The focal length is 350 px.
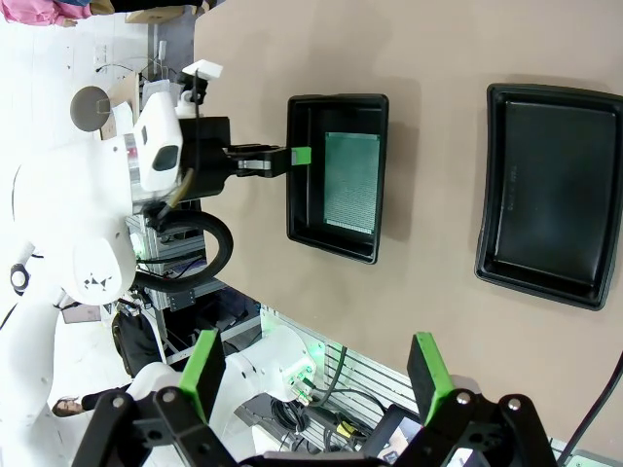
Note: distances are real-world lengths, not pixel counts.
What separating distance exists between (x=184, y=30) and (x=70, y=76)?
3.551 ft

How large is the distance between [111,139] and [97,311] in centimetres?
276.8

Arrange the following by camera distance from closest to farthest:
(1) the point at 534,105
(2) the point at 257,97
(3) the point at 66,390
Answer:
(1) the point at 534,105, (2) the point at 257,97, (3) the point at 66,390

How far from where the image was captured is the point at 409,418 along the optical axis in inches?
24.64

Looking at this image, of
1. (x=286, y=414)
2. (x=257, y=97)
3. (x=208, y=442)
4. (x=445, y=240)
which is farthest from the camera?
(x=286, y=414)

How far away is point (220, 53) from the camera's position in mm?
585

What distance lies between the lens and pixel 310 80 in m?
0.451

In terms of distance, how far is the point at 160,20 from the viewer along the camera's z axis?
2.398 metres

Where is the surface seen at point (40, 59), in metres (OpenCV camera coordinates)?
(-2.283, -1.546, 1.980)

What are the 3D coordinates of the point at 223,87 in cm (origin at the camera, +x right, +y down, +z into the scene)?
(-16.7, -29.6, 60.1)

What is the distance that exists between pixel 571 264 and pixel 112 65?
11.205 feet

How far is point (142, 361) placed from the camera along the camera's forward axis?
64.17 inches

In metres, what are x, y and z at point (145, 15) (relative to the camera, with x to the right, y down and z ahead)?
(-1.353, -1.862, 2.176)

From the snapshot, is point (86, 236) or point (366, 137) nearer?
point (86, 236)

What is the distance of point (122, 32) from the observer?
245.1cm

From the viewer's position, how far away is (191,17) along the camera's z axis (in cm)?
222.7

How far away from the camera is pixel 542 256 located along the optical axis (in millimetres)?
293

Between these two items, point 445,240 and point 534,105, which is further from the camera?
point 445,240

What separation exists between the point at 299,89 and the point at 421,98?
196mm

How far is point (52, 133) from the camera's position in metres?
2.221

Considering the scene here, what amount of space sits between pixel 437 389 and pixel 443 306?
319 millimetres

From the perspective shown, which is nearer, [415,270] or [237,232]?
[415,270]

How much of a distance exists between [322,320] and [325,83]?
0.361 m
